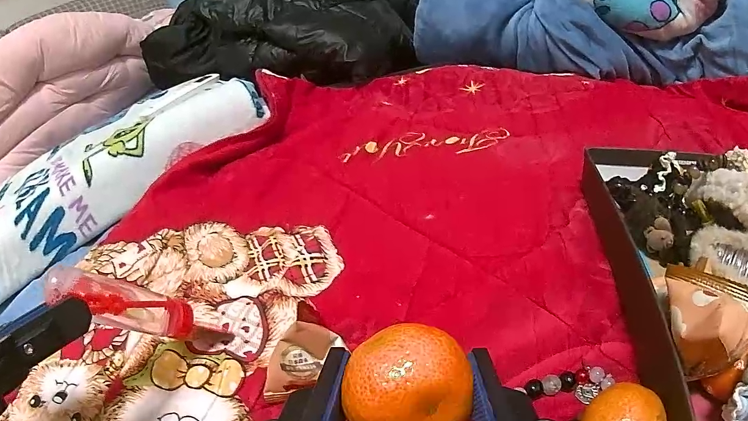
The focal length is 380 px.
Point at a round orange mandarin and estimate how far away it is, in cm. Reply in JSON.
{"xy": [406, 388], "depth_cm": 9.5}
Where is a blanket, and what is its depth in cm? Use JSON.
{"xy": [469, 188], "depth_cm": 31.8}
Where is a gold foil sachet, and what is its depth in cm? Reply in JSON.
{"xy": [297, 361], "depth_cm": 17.1}
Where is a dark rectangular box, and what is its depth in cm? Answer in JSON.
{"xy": [622, 239], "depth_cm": 19.8}
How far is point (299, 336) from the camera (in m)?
0.17
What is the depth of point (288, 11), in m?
0.59
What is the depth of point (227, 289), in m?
0.26
